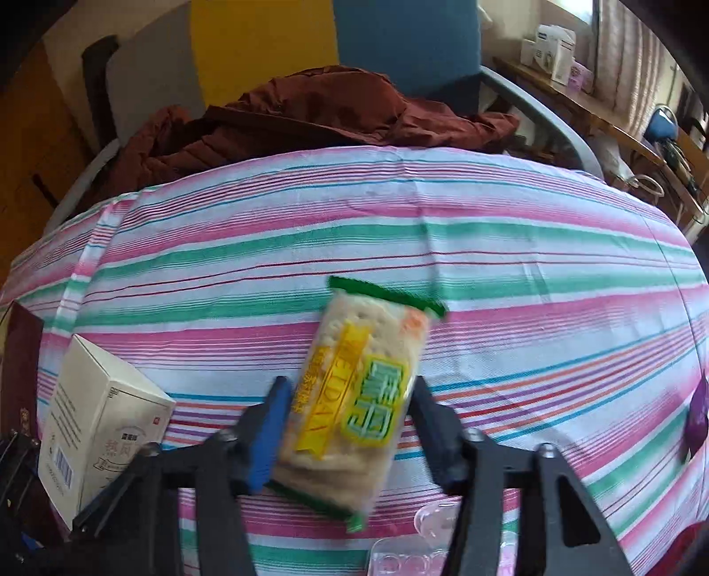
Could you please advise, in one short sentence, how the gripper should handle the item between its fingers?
Hold it gently by its sides, since squeezing too hard could crush the contents.
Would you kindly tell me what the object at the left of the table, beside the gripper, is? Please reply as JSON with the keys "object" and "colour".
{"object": "box", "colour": "white"}
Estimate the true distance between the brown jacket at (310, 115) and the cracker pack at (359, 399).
321 mm.
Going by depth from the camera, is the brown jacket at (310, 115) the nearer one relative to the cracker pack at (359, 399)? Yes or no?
No.
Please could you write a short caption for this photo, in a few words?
Robot gripper above a striped tablecloth
